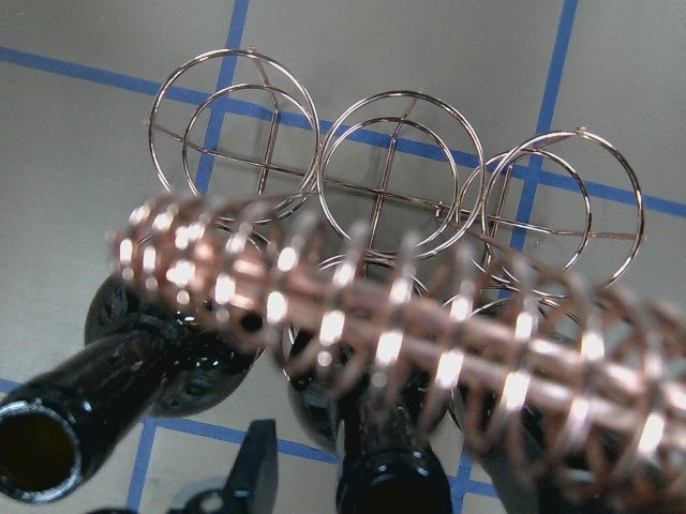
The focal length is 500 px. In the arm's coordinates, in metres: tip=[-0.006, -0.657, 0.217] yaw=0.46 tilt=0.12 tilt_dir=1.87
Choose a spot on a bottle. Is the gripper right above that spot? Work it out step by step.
Bottle: at (148, 361)
Where the gripper would land: (382, 439)
Error right in the image: about -0.071 m
Error up in the image: about 0.027 m
Image right, in the arm's axes = (cos(yaw), sin(yaw)) = (cos(0.46), sin(0.46)) = (0.896, 0.444)
Image up, in the arm's axes = (-sin(yaw), cos(yaw)) = (-0.444, 0.896)
Move = error right * image right + error up * image up = -0.071 * (0.896, 0.444) + 0.027 * (-0.444, 0.896) = (-0.076, -0.007) m
New position = tip + move = (-0.006, -0.657) + (-0.076, -0.007) = (-0.082, -0.664) m
Length of the move = sqrt((-0.076)^2 + (-0.007)^2) = 0.076 m
Lined up (within 0.02 m)? 0.076 >= 0.02, so no
